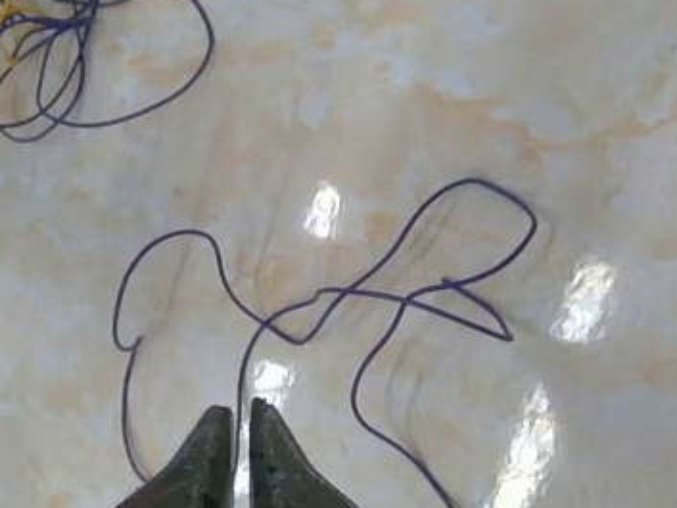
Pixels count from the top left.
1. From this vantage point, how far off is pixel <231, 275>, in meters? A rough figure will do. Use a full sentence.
Measured from the camera, pixel <231, 275> is 0.31 meters away.
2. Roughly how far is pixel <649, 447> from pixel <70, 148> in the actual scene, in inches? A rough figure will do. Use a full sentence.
As the crow flies, pixel <649, 447> to pixel <70, 148> is 11 inches.
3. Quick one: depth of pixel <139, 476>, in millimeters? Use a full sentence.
The estimated depth of pixel <139, 476> from the camera is 329 millimeters.
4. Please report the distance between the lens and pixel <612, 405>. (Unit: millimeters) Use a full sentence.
Measured from the camera, pixel <612, 405> is 245 millimeters away.
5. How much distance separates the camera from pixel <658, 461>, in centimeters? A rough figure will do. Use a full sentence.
Pixel <658, 461> sits 24 centimeters from the camera.
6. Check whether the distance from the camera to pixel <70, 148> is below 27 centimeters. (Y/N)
N
